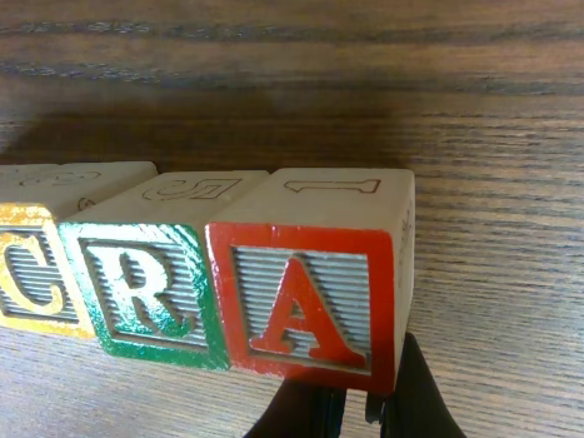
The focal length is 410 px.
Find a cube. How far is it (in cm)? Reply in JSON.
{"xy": [134, 244], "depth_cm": 7.1}
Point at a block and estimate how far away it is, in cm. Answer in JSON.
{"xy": [313, 238], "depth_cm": 6.1}
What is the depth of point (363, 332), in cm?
6.5
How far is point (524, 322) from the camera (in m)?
0.09
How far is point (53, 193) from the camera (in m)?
0.08
